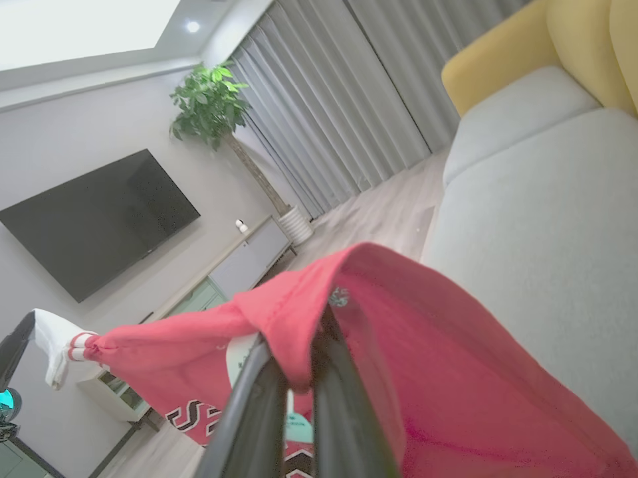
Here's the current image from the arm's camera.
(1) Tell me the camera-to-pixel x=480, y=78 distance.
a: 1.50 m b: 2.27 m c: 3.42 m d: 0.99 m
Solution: b
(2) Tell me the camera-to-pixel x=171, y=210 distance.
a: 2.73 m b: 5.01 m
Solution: a
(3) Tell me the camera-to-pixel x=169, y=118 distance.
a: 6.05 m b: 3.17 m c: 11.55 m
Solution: b
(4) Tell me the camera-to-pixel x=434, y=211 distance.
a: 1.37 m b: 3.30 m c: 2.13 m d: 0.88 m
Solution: c
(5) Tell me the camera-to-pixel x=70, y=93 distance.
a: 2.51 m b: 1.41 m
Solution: a
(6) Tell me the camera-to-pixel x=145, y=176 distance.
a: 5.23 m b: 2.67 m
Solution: b
